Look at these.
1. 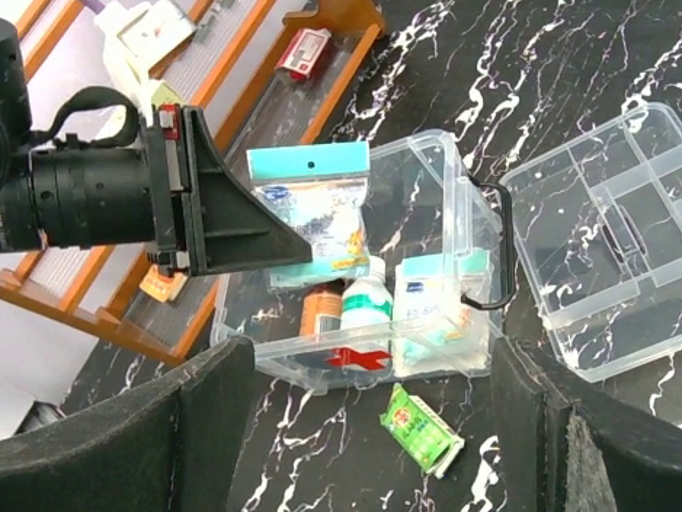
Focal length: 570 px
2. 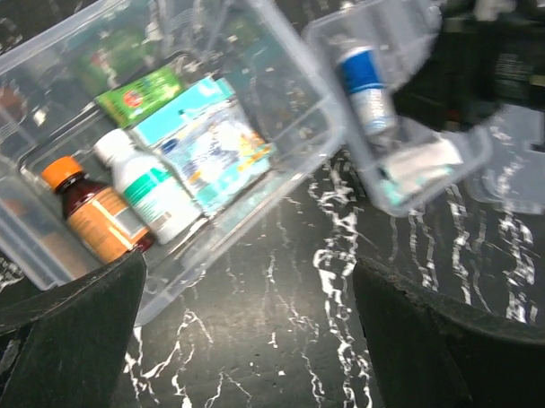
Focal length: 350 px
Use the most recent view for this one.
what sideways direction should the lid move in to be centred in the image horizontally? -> Right
